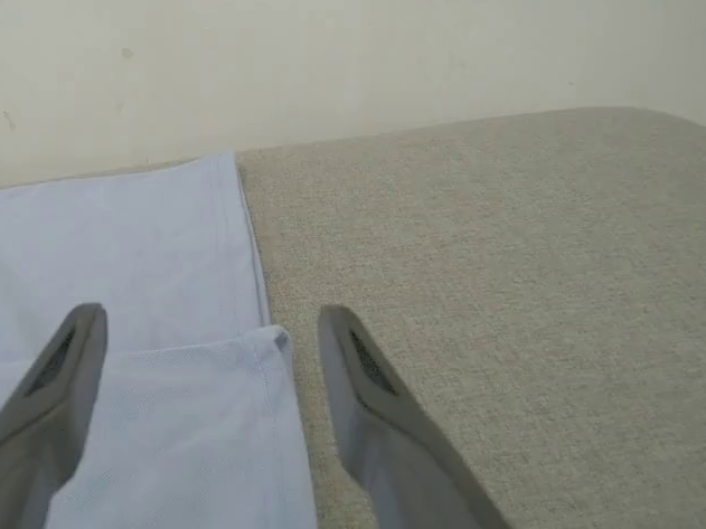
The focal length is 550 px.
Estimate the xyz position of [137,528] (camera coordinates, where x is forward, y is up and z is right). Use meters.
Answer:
(0.175, -0.089, -0.071)

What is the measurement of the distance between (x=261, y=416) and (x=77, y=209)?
0.670ft

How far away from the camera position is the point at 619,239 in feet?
1.042

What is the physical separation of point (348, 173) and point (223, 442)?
0.219 meters

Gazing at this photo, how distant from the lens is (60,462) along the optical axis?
0.074 meters

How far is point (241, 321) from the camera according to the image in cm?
24.9

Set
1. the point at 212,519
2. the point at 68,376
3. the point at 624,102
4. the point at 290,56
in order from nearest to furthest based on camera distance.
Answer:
the point at 68,376 → the point at 212,519 → the point at 290,56 → the point at 624,102

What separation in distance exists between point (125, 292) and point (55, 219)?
0.331ft

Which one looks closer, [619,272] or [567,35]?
[619,272]

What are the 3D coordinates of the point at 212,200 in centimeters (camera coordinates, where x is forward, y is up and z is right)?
(33.4, 4.0, -8.7)

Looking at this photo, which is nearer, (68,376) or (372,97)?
(68,376)

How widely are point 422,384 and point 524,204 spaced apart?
0.154 meters

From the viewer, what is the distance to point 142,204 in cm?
33.2

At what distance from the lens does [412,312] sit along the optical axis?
263 millimetres

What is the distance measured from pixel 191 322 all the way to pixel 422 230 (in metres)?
0.138

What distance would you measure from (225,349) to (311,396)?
43 millimetres

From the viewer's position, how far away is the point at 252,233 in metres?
0.307

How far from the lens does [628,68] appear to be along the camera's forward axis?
0.623 meters

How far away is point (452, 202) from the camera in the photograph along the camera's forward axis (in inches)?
13.54

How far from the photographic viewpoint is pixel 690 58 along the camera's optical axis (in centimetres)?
63.5

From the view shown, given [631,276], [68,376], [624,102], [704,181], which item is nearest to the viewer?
[68,376]

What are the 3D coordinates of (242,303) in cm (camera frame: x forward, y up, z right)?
(25.9, -1.9, -5.2)

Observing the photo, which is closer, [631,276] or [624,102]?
[631,276]
